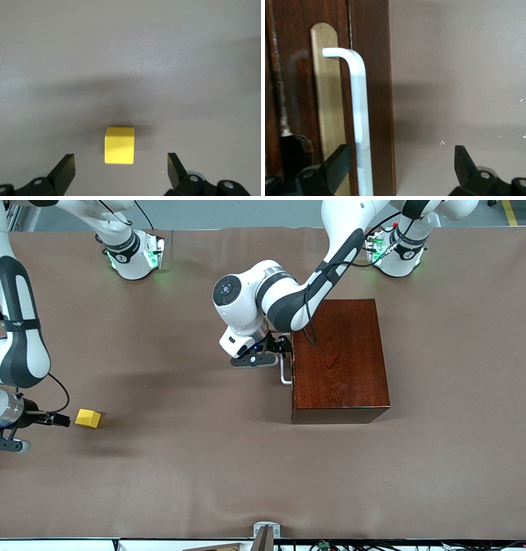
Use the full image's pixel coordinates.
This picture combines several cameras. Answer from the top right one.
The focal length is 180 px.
The handle bar at [361, 127] sideways from the fingers: how far in cm?
left by 3.3
From this vantage point, how far off is the handle bar at [361, 127] in cm? Leave out the unit.
14.8
